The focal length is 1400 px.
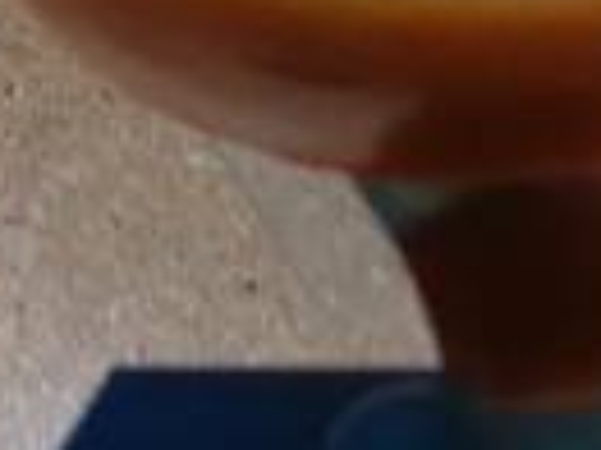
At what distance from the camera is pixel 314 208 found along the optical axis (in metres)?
0.276

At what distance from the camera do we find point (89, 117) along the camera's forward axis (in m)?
0.284

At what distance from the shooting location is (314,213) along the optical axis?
276 mm

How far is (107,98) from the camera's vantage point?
284 millimetres

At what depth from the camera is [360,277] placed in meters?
0.274

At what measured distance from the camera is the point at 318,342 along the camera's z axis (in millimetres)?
273

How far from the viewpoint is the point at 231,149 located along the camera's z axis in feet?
0.917

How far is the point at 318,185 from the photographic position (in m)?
0.277

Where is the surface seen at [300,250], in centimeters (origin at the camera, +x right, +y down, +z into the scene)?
(0.0, 0.5, 27.6)

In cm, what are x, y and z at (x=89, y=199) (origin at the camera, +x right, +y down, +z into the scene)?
(-4.1, -0.5, 28.3)

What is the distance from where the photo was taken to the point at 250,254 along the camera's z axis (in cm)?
27.7

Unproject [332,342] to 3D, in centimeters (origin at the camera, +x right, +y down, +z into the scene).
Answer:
(0.6, 2.3, 27.3)
